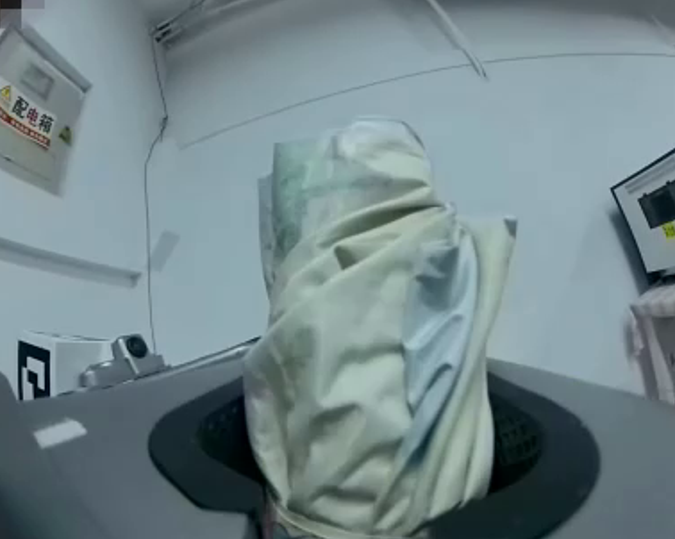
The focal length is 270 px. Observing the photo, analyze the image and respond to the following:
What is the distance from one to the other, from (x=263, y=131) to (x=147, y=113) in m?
0.695

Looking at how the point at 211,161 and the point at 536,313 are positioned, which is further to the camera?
the point at 211,161

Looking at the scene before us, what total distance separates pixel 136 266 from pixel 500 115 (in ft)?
5.863

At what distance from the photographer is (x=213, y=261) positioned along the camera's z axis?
1.116 meters

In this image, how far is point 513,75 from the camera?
3.332 feet

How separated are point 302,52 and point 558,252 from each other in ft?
5.415

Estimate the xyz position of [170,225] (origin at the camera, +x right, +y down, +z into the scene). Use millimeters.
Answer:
(-753, -173, 1113)

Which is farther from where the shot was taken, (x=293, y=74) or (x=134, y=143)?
(x=293, y=74)

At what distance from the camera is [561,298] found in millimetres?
862

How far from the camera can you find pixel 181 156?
122.9cm

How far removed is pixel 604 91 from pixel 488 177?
3.724 ft

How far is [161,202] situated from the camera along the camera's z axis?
110.2cm

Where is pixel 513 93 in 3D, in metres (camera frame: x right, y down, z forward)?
(0.894, -0.878, 1.003)

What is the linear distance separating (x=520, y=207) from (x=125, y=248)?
1640 millimetres

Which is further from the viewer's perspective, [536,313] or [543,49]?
[543,49]

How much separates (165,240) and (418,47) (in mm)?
1633

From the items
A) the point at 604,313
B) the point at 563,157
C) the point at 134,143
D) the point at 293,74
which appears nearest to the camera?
the point at 604,313

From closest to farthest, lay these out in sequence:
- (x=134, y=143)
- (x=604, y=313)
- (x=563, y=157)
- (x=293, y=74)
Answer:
(x=604, y=313)
(x=563, y=157)
(x=134, y=143)
(x=293, y=74)

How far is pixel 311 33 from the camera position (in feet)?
4.016

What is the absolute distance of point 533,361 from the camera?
0.855 m

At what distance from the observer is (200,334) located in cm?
107.8

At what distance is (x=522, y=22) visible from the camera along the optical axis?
3.479 feet

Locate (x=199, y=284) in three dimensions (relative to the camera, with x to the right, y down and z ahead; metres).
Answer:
(-0.590, 0.077, 1.111)
